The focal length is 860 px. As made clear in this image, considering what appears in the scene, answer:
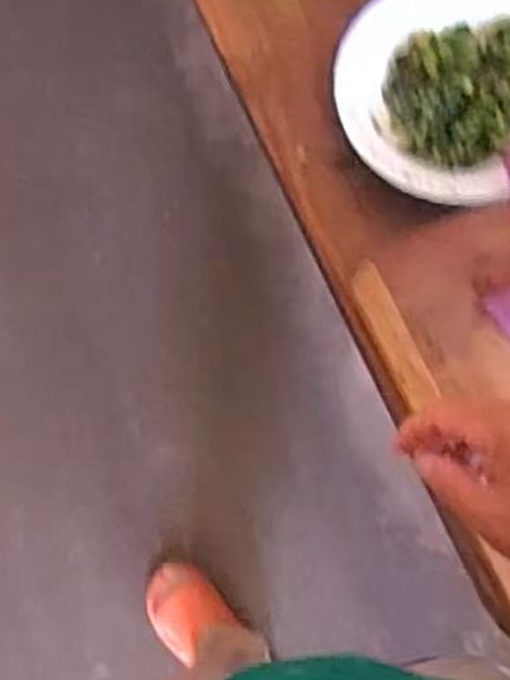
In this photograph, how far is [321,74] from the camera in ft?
2.303

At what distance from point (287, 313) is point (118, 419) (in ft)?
1.027

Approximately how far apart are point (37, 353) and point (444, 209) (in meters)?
0.884

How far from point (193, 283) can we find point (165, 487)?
1.062 ft

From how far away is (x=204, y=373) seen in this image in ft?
4.446

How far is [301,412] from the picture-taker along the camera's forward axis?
1.309m

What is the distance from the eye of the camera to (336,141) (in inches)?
26.96

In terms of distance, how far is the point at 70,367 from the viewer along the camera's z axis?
137.4 cm

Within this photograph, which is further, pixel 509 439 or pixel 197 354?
pixel 197 354

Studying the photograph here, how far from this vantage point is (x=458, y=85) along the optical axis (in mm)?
674

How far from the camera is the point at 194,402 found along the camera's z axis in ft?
4.441

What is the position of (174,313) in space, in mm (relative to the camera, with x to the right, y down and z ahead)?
(-126, -40, 1366)

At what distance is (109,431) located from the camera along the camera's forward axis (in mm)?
1355

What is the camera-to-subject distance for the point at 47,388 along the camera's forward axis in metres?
1.374

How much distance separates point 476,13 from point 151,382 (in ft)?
2.674

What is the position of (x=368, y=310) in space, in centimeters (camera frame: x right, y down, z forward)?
(8.5, -2.2, 63.6)

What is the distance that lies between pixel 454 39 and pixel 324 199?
0.170m

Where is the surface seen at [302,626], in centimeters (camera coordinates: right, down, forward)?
(7.1, 42.4, 125.3)

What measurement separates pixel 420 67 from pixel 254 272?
67.6 cm
